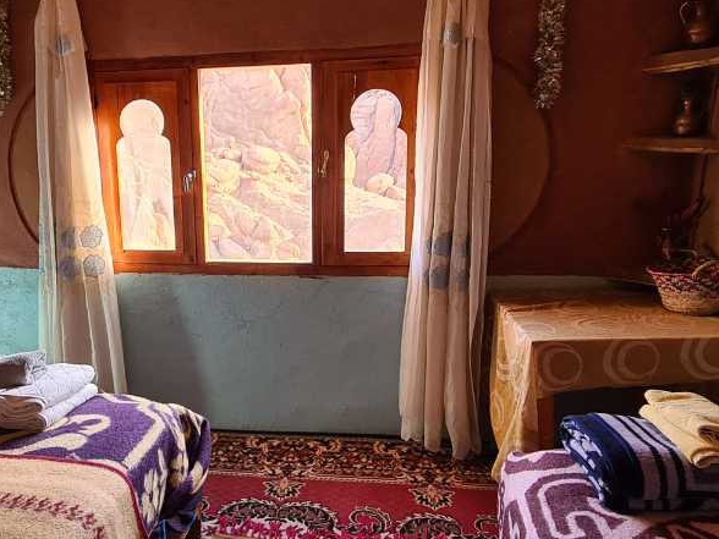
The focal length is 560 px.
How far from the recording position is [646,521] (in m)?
1.45

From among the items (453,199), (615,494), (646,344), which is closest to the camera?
(615,494)

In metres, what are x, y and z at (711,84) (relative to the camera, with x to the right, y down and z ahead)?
(1.54, -0.81, 2.66)

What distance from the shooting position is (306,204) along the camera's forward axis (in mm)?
2920

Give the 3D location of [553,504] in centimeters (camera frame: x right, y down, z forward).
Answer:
(51, 63, 156)

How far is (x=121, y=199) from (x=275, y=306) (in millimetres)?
1029

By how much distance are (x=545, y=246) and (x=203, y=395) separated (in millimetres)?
1972

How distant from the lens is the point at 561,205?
2858 mm

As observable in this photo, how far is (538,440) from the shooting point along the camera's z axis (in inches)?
85.4

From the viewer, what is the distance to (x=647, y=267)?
2.69 meters

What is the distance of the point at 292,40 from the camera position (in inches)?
109

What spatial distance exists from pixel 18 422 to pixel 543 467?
5.40 feet

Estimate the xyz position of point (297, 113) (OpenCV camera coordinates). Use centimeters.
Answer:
(-32, -79, 285)

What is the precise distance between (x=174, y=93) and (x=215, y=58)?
0.28 m

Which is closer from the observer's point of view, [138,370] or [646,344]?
[646,344]

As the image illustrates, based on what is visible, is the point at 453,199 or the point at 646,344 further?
the point at 453,199

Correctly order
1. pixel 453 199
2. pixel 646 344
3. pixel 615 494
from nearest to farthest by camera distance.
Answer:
pixel 615 494 → pixel 646 344 → pixel 453 199

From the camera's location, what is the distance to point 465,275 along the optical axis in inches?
107

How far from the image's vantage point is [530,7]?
8.90 ft

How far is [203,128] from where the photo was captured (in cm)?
289

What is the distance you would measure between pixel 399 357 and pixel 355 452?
21.2 inches

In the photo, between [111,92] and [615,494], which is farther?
[111,92]

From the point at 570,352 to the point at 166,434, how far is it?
146 centimetres
